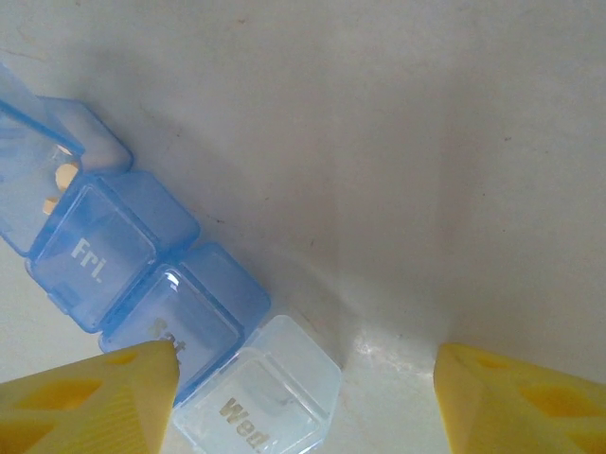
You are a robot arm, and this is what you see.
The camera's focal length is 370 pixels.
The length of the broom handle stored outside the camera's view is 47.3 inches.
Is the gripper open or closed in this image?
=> The gripper is open.
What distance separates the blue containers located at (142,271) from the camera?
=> 3.7 inches
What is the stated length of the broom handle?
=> The broom handle is stated to be 47.3 inches long.
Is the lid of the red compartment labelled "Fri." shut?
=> That compartment is blue, not red; its lid is shut.
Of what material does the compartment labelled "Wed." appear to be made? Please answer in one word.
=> Plastic
